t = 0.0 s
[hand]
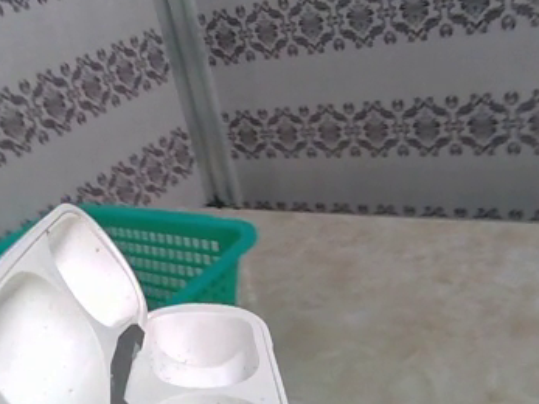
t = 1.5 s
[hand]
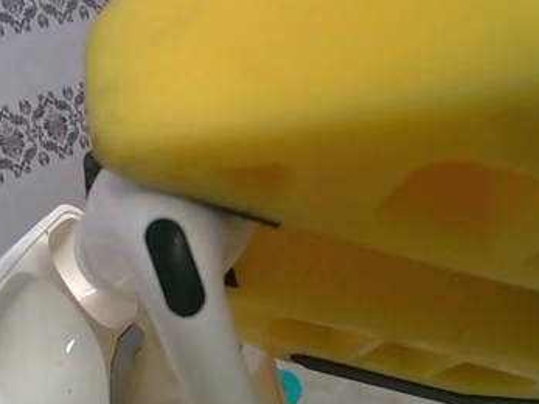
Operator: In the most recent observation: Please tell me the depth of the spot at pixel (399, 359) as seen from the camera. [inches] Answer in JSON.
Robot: {"estimate_in": 3.2}
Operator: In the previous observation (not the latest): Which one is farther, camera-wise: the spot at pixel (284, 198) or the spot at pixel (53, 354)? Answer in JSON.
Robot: {"estimate": "spot at pixel (284, 198)"}
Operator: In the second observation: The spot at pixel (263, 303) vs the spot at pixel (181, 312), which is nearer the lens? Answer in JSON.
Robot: {"estimate": "spot at pixel (181, 312)"}
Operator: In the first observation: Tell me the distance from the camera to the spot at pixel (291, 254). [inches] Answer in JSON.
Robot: {"estimate_in": 25.8}
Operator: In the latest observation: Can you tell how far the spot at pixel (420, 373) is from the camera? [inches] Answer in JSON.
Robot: {"estimate_in": 3.2}
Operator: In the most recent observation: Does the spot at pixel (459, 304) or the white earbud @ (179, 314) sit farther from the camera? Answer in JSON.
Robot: {"estimate": "spot at pixel (459, 304)"}
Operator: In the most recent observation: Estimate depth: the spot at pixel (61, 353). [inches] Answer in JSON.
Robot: {"estimate_in": 2.5}
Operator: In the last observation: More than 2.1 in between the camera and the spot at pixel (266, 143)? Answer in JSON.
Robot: {"estimate": false}
